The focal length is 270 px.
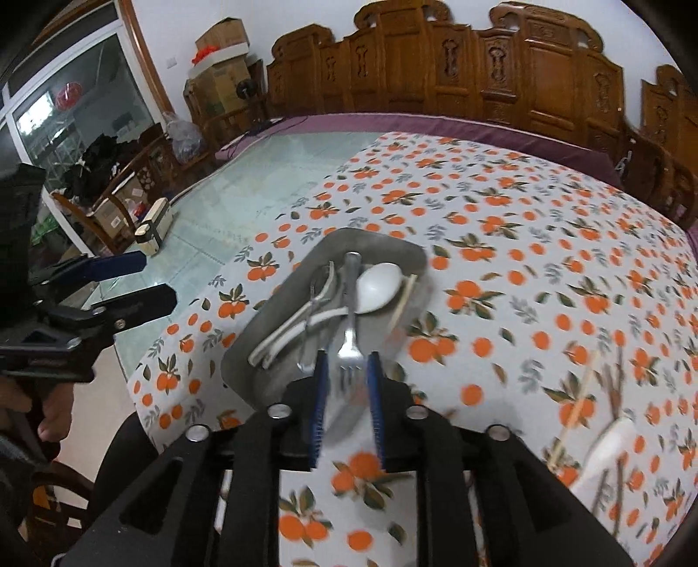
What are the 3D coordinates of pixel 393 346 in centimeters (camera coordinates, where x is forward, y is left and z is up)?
(25.2, -4.4, -5.0)

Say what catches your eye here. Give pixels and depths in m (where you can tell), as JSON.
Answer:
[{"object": "fork", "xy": [349, 345], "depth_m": 0.255}, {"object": "white spoon", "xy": [610, 449]}]

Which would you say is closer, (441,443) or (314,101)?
(441,443)

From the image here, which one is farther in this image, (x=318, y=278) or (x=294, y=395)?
(x=318, y=278)

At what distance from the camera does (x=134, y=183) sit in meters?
1.079

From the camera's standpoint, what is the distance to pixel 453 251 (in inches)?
12.28

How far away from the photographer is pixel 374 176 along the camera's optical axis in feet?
1.536

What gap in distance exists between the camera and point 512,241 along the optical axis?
0.987 ft

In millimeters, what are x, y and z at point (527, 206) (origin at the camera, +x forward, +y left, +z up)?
(337, -282, 139)

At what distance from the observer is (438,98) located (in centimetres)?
94.5

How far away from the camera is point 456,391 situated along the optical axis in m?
0.212

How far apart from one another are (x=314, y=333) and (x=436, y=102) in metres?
1.238

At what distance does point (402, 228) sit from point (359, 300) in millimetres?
137

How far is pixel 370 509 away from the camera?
0.164m

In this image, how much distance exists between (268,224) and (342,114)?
1169 millimetres

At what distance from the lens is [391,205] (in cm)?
39.8

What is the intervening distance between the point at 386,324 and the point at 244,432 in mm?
209

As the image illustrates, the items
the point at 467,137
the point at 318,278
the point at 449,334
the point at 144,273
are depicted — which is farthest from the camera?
the point at 467,137
